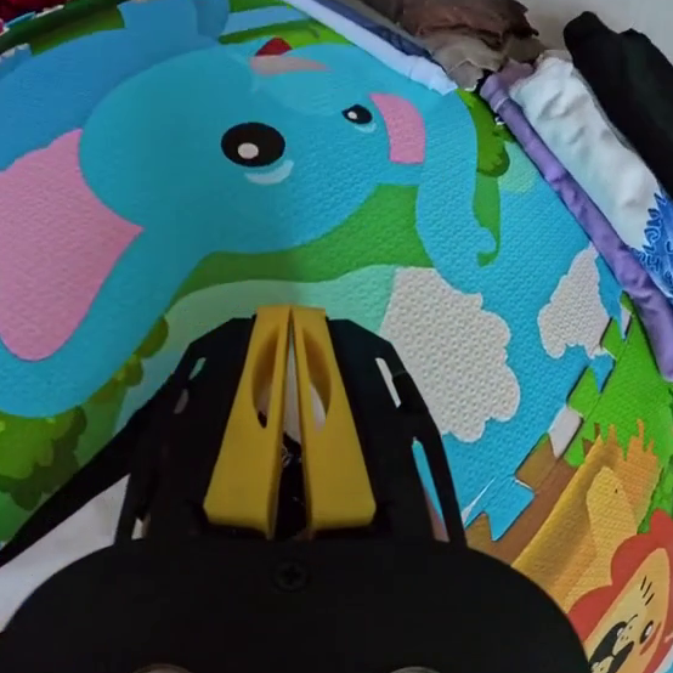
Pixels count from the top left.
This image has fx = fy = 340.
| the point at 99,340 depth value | 22.5 cm. |
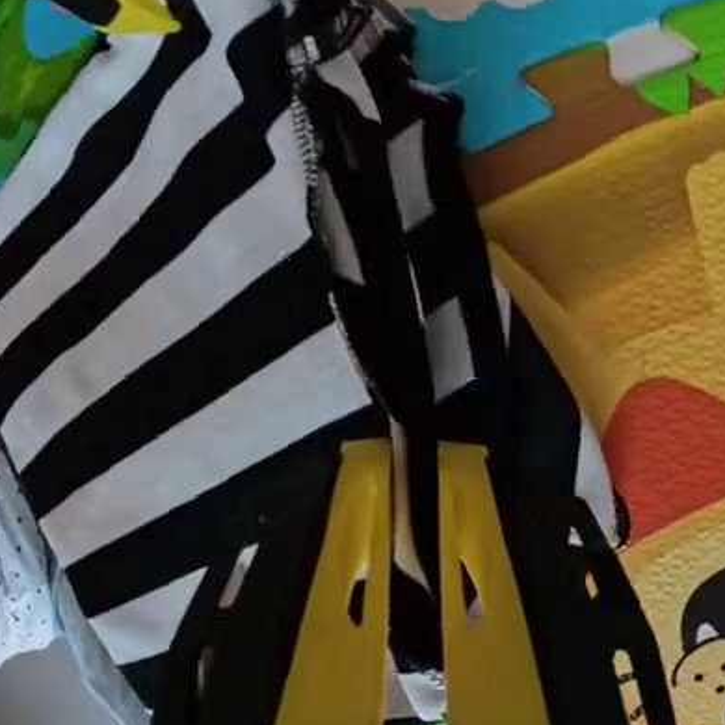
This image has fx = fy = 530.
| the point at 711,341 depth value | 26.5 cm. |
